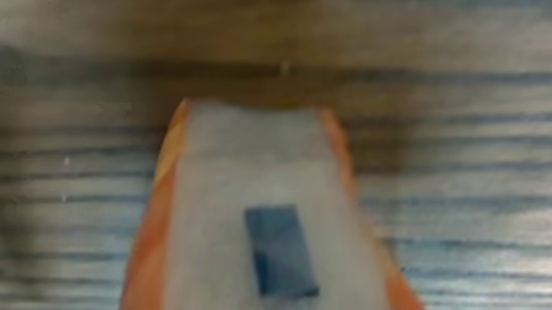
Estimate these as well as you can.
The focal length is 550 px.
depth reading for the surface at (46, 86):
8.2 cm
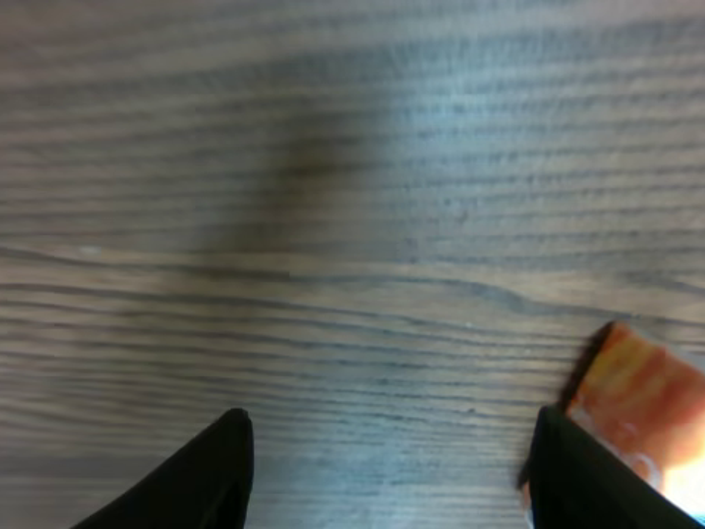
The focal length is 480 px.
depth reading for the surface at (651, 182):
14.8 cm
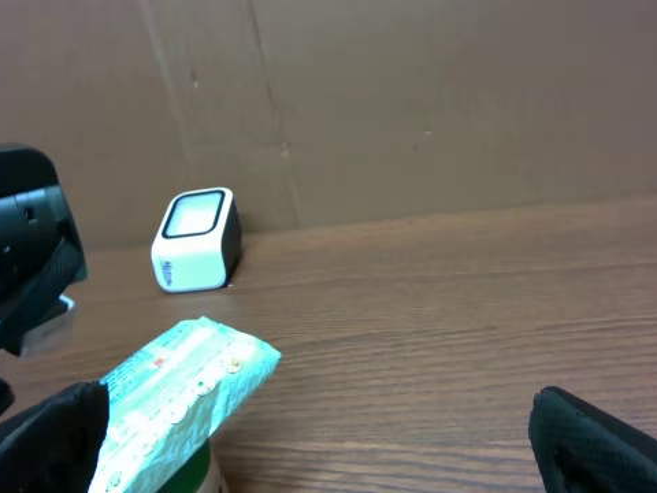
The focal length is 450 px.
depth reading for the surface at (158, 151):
63.8 cm
